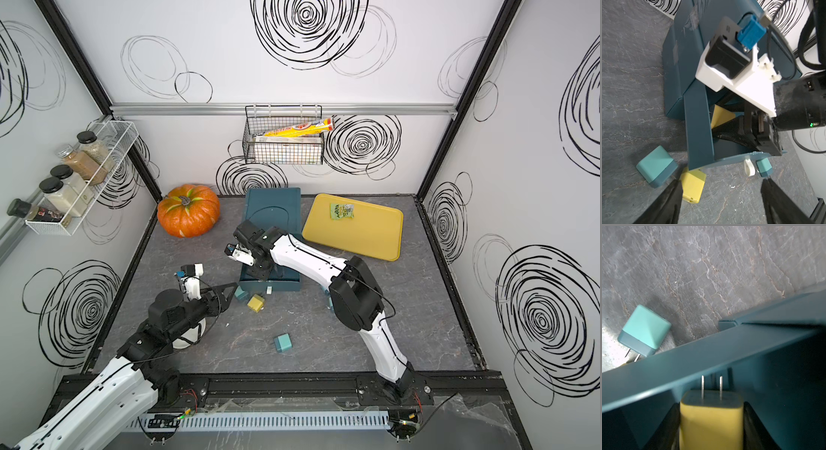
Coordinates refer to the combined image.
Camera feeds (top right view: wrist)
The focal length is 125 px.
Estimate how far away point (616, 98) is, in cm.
21.7
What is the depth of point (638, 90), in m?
0.249
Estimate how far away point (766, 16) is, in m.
0.085
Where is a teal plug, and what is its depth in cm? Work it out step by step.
Location: (656, 167)
Edge pixels: (647, 155), (667, 178)
Apparent span = sqrt((667 - 647)^2 + (178 - 155)^2) = 30 px
Actual span: about 4.5 cm
Depth = focal length * actual span / apparent span = 125 * 4.5 / 30 = 18.8 cm
